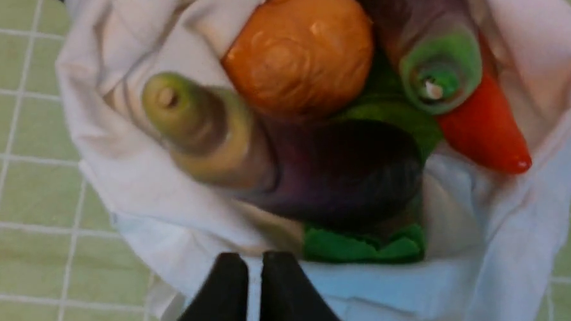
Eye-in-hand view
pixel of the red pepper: (x=485, y=127)
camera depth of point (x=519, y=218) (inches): 9.3
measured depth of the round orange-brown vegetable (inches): 9.4
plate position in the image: plate not found
